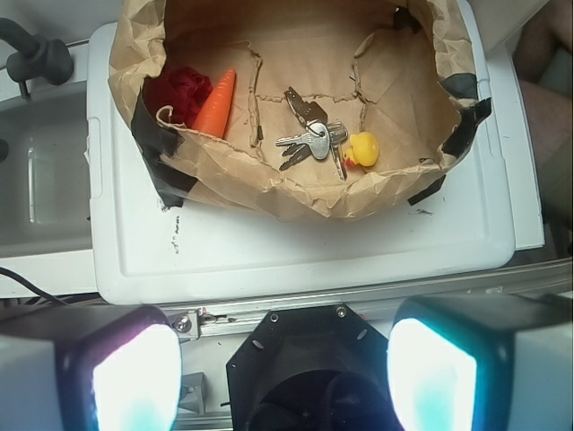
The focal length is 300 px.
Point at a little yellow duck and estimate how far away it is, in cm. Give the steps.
Position in the image: (361, 153)
Endpoints: (346, 149), (378, 149)
Span in pixels = 378 − 346 = 32 px
Actual span ≈ 2.9 cm
Distance = focal length × actual span ÷ span in pixels = 300 × 2.9 ÷ 32 = 27.2 cm
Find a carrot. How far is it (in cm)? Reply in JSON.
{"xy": [210, 121], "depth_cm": 26.3}
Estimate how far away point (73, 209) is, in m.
0.322
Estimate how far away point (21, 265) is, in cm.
30.1
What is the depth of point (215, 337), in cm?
28.0
